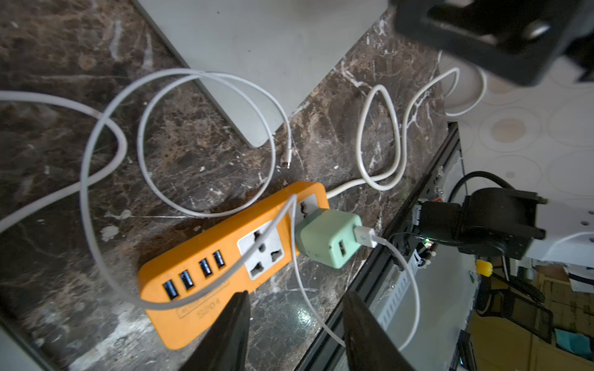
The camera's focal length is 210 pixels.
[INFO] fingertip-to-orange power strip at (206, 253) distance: 7 cm
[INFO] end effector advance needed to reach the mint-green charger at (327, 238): 6 cm
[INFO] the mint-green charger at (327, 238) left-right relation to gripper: right
